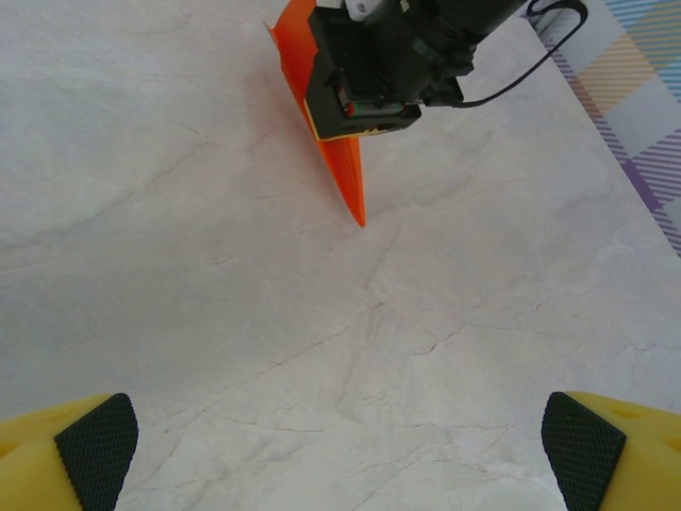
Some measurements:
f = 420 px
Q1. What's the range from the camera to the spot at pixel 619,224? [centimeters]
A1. Close to 52.4 cm.

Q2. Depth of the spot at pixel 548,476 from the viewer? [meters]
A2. It's about 0.319 m away.

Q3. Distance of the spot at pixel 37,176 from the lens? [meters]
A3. It's roughly 0.266 m from the lens.

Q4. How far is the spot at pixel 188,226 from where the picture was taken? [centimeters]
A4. The spot at pixel 188,226 sits about 29.3 cm away.

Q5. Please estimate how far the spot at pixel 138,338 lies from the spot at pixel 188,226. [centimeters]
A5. 8.4 cm or so.

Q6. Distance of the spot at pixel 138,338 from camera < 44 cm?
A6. yes

